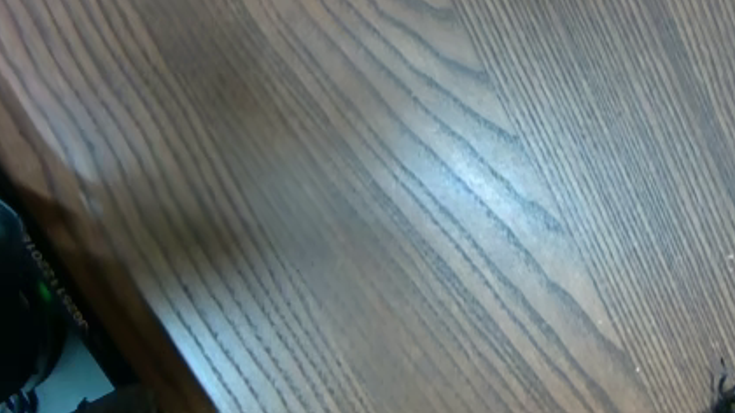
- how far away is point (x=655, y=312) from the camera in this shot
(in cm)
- 26.4 centimetres
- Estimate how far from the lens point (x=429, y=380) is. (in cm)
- 27.0 centimetres
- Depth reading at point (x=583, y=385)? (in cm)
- 26.8 centimetres
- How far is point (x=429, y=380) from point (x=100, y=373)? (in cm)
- 14.1 centimetres
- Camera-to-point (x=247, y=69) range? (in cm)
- 26.0 centimetres
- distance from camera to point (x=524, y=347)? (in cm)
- 26.7 centimetres
